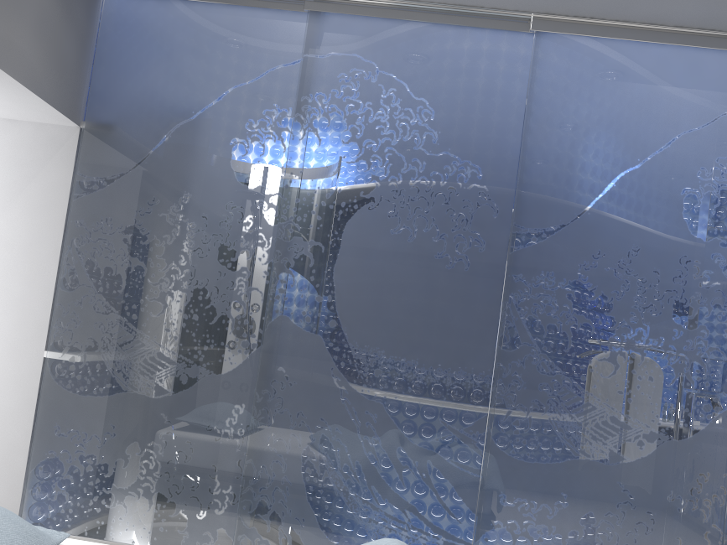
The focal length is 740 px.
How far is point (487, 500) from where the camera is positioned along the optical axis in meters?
3.30

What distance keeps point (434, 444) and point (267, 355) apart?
34.2 inches

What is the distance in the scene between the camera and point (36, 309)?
354 cm

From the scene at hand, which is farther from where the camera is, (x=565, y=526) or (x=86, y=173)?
(x=86, y=173)

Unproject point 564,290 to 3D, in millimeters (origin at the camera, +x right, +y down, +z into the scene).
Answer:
(905, 82, 3376)

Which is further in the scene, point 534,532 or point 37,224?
point 37,224

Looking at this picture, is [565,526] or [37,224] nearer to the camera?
[565,526]

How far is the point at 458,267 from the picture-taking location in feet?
11.3

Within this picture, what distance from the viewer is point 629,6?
330 centimetres

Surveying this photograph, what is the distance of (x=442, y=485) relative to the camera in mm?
3341

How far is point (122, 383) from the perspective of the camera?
3.47m

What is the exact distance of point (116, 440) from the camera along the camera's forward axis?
344cm

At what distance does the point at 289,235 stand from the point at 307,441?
3.14ft

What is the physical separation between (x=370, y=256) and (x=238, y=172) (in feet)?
2.46

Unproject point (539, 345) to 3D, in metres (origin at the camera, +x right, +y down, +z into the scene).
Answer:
(0.79, 0.33, 3.36)

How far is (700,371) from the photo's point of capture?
332 cm

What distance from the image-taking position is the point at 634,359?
3337 millimetres

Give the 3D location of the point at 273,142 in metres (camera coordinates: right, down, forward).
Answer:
(-0.43, -0.62, 3.54)

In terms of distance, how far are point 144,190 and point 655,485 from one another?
8.84 ft

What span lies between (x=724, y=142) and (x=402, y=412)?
1.89 meters

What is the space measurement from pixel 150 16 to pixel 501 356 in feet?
7.68
